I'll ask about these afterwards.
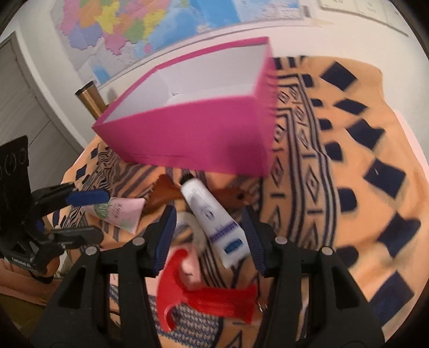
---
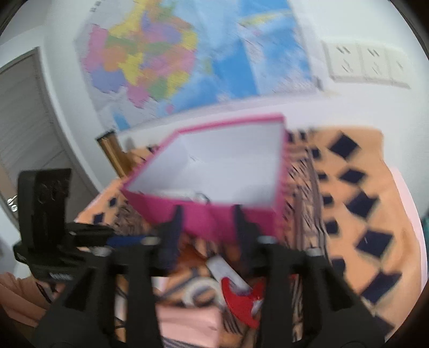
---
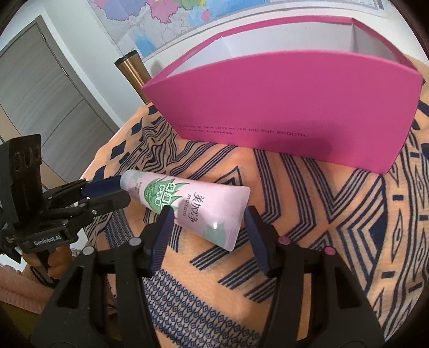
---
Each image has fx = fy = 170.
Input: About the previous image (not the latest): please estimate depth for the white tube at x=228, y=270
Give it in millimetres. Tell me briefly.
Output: Approximately 177 mm.
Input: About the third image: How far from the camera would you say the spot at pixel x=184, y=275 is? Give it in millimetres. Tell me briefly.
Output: 122 mm.
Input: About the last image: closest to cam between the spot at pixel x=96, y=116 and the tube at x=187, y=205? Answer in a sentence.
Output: The tube at x=187, y=205 is nearer the lens.
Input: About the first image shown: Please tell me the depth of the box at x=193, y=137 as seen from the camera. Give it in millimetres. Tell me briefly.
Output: Estimated at 166 mm.
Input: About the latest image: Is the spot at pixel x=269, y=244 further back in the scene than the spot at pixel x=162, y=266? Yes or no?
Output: No.
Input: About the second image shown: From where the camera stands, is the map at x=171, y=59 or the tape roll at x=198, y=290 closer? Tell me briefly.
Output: The tape roll.
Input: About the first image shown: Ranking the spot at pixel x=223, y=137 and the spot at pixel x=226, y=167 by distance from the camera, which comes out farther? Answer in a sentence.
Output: The spot at pixel x=226, y=167 is the farther one.
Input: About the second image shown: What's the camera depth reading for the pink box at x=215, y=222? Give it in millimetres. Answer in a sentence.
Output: I'd say 205 mm.
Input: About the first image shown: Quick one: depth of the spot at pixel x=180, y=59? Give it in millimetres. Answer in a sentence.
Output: The camera is 319 mm from the spot at pixel x=180, y=59.
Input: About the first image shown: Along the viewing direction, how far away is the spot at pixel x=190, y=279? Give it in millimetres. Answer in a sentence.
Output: That's 123 mm.
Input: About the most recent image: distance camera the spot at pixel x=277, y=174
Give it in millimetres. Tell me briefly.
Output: About 147 mm from the camera.
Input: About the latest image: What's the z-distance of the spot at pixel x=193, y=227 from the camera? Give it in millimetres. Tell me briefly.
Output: Roughly 130 mm.
